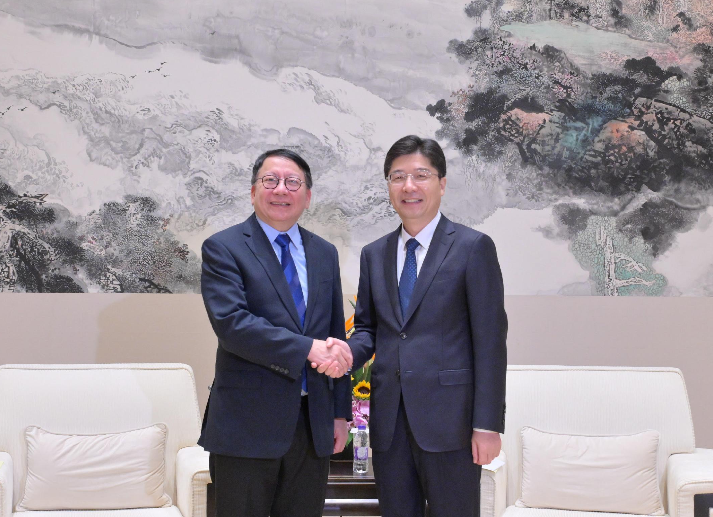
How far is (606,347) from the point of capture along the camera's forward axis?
4584mm

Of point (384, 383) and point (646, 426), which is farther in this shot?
point (646, 426)

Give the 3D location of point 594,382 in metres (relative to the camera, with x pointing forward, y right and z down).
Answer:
(3.93, 0.94, 0.49)

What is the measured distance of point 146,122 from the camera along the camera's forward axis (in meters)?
4.54

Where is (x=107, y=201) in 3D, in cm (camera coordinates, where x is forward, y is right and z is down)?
(454, -114, -26)

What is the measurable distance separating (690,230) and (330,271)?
2.19 metres

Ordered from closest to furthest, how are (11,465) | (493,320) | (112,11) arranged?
(493,320), (11,465), (112,11)

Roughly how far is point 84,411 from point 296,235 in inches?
52.7

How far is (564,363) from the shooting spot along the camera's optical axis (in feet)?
15.1

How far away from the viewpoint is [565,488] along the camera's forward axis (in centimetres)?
367

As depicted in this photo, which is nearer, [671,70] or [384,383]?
[384,383]

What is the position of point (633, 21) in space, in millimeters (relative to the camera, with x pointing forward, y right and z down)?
(4574, 1278, -1096)

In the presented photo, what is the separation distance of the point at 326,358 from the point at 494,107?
2149 millimetres

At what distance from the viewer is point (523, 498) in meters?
3.74

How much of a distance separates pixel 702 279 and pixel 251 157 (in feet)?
7.05

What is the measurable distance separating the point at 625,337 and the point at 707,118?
3.54ft

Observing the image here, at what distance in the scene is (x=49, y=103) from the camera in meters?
4.53

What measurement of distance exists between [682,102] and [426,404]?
2.44 m

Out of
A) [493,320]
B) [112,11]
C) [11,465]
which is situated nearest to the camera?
[493,320]

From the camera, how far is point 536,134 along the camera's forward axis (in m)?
4.57

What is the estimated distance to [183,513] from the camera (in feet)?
11.7

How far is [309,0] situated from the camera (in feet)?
15.0

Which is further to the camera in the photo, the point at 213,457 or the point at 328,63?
the point at 328,63
